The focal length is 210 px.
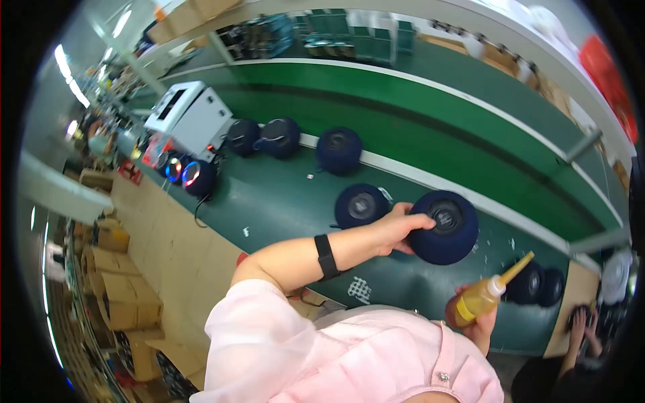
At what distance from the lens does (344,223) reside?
0.498m

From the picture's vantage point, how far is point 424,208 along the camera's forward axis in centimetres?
32.2

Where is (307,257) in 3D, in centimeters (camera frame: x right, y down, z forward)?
(-3.6, 7.9, 29.4)

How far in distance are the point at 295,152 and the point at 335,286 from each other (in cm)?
41.6

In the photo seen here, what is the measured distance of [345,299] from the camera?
1.653 ft

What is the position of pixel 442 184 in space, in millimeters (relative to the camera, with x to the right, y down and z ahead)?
(306, -53, 513)

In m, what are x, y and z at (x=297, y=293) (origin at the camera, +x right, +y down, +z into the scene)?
(-0.229, 0.595, 1.264)

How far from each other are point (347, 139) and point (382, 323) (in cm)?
47.1

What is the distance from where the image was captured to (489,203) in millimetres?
456

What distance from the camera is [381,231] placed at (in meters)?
0.296

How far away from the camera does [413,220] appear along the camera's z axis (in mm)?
297

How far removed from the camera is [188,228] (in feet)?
4.799

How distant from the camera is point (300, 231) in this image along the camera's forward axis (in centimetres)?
58.9

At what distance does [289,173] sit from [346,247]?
0.408 metres

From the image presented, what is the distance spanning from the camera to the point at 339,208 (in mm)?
505

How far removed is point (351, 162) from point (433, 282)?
412 millimetres

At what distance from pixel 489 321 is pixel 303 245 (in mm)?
350

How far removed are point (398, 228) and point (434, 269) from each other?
11.64 inches
